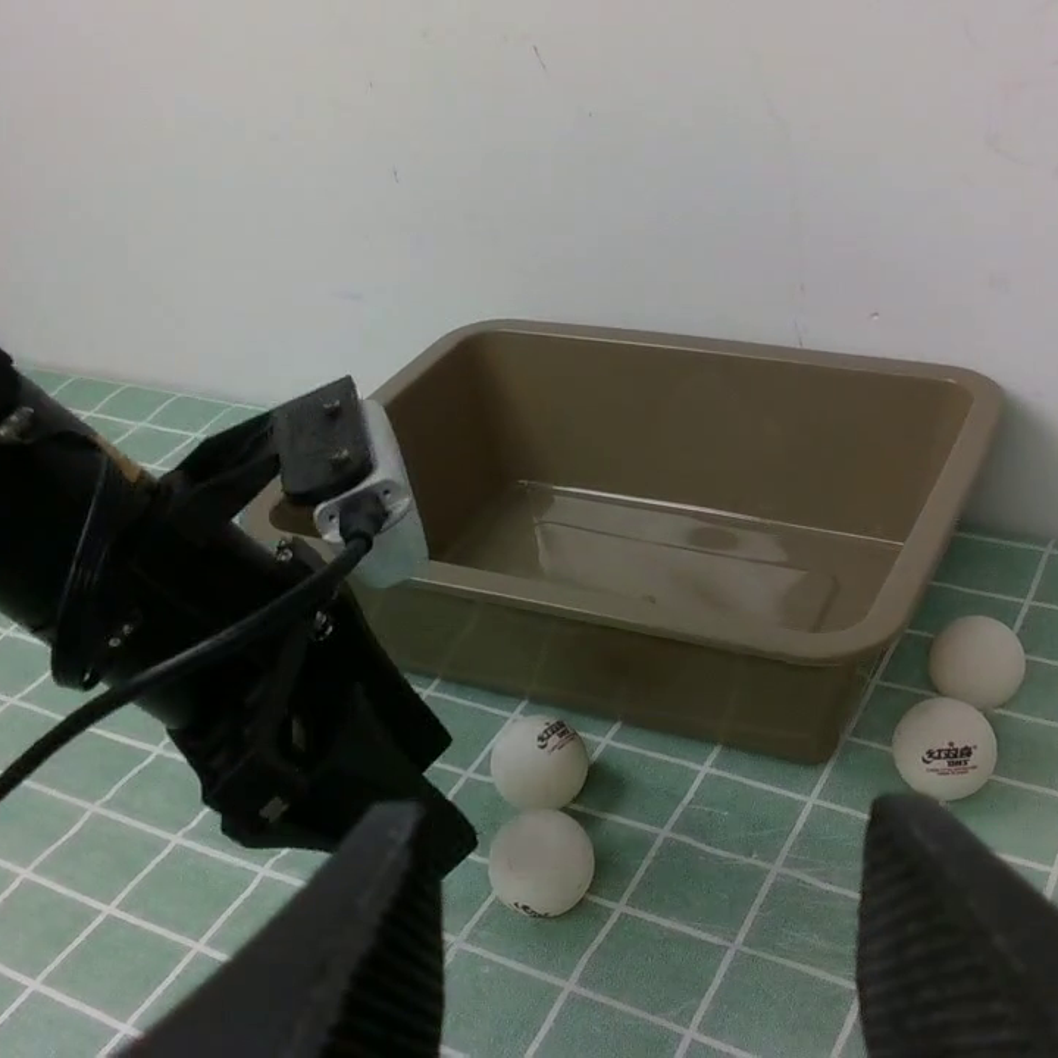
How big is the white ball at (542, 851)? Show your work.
Real span: about 3.9 cm
Edge pixels: (542, 811), (542, 917)
Apparent span = 917 - 811 = 106 px
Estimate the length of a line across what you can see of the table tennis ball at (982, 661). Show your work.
Real span: about 3.9 cm
Edge pixels: (931, 644), (1023, 676)
Apparent span = sqrt((1023 - 931)^2 + (676 - 644)^2) = 97 px
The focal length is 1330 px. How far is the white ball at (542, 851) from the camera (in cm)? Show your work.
Distance from the camera = focal length * real span / apparent span = 1330 * 3.9 / 106 = 48.9 cm
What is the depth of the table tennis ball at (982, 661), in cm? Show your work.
Distance from the camera = focal length * real span / apparent span = 1330 * 3.9 / 97 = 53.5 cm
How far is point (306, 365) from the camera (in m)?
0.855
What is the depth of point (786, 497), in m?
0.694
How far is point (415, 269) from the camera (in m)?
0.763
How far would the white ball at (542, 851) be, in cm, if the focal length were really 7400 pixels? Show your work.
Distance from the camera = focal length * real span / apparent span = 7400 * 3.9 / 106 = 272.3 cm
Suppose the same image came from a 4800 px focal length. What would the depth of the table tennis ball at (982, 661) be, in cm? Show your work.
Distance from the camera = focal length * real span / apparent span = 4800 * 3.9 / 97 = 193.0 cm
